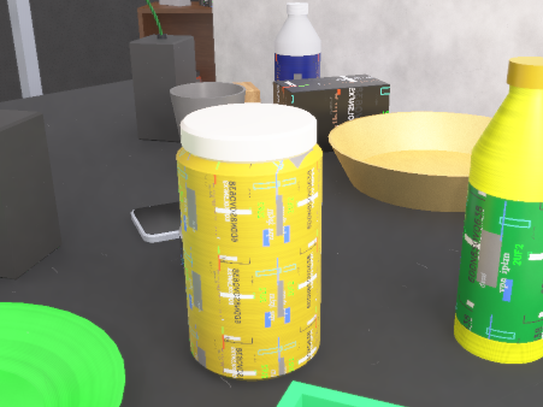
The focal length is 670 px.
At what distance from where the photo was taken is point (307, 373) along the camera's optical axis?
1.340ft

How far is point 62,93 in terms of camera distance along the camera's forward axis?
114.8 cm

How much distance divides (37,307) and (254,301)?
6.25 inches

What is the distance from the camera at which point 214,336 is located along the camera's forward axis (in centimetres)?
39.2

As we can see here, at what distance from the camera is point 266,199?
35.4cm

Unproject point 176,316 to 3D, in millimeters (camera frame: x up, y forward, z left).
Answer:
(-79, 474, 67)

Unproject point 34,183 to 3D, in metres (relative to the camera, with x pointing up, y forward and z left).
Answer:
(0.016, 0.538, 0.188)

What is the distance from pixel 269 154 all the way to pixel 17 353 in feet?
0.685

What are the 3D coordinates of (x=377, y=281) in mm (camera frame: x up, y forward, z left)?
(-60, 515, -82)

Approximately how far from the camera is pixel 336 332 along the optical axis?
0.449m

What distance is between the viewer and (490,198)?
383 mm

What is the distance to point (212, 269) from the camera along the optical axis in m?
0.375

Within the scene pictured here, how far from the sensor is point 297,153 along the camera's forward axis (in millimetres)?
358

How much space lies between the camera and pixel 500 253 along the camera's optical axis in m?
0.389
